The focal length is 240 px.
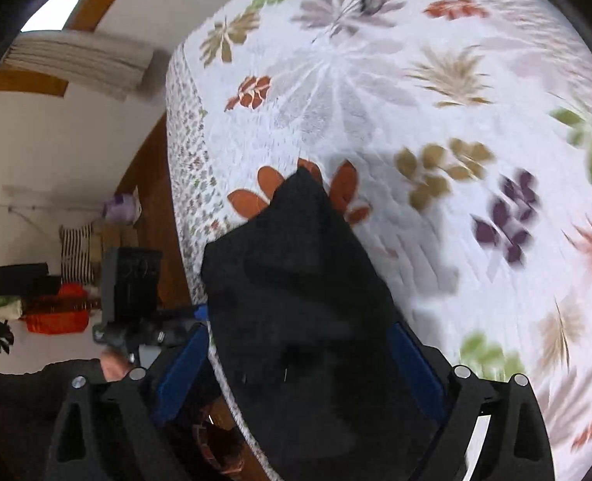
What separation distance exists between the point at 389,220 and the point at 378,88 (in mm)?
130

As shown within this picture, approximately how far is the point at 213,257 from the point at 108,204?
170.0 cm

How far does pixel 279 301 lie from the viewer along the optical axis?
0.687 feet

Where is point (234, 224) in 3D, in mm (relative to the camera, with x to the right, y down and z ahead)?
(-67, -18, 254)

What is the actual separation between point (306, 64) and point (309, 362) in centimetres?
31.1

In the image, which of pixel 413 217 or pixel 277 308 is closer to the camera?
pixel 413 217

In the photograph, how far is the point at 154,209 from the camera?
1.35 m

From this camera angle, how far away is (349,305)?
184 mm

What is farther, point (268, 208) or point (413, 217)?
point (268, 208)

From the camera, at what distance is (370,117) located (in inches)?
7.46

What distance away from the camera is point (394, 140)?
181 millimetres

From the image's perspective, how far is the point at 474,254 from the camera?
0.496 ft

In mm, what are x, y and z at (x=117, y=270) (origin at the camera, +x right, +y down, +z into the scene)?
(-175, 26, 184)

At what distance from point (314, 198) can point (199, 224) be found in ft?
0.51

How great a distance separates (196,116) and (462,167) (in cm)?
34.2

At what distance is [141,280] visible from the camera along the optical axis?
219 millimetres

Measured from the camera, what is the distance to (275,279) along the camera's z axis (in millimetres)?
214

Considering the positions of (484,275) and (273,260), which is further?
(273,260)

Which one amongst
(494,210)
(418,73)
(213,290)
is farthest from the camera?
(213,290)

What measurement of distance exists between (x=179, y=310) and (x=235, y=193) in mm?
149

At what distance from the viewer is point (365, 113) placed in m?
0.19

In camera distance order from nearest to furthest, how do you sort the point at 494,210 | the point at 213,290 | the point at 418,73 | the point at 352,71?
the point at 494,210
the point at 418,73
the point at 352,71
the point at 213,290

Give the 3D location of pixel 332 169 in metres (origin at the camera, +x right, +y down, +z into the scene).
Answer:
(0.032, -0.064, 0.206)
